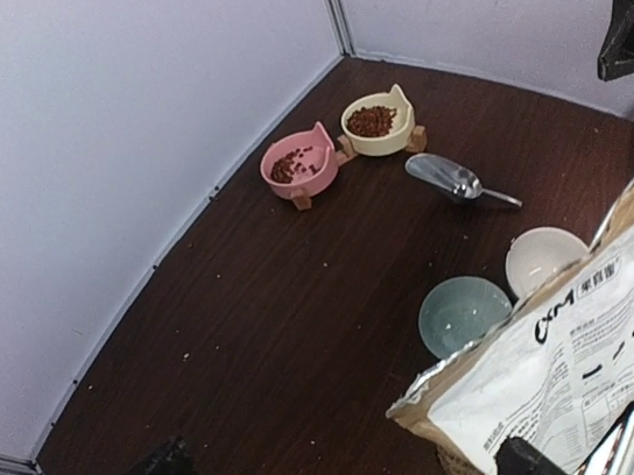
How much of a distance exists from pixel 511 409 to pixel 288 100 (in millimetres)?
798

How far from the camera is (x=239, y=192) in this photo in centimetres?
71.8

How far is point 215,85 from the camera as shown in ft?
2.250

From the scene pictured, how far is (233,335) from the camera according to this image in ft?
1.800

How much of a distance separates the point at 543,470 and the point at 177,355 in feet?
1.882

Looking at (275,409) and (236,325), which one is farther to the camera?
(236,325)

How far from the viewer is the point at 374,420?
425mm

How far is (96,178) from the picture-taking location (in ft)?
1.837

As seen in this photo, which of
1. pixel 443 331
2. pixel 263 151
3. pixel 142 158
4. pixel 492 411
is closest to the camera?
pixel 492 411

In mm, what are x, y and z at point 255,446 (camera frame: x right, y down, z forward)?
(-81, 264, 446)

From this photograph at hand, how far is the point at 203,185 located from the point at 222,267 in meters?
0.201

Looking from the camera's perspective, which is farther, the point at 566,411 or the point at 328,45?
the point at 328,45

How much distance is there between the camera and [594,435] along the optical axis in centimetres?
24.7

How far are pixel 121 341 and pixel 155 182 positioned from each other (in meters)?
0.285

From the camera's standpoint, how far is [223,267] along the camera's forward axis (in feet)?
2.061

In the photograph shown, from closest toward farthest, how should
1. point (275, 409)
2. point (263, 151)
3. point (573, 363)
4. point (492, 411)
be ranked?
point (492, 411) → point (573, 363) → point (275, 409) → point (263, 151)

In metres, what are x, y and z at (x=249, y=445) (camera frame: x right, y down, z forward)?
(-0.089, 0.264, 0.449)

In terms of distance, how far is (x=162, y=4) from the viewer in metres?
0.540

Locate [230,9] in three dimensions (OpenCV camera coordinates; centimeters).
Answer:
(-16.8, -42.9, 64.6)

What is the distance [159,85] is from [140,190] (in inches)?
7.17

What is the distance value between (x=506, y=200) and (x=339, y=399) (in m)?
0.373

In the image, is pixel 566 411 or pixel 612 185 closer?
pixel 566 411

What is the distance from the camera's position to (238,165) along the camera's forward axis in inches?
30.49
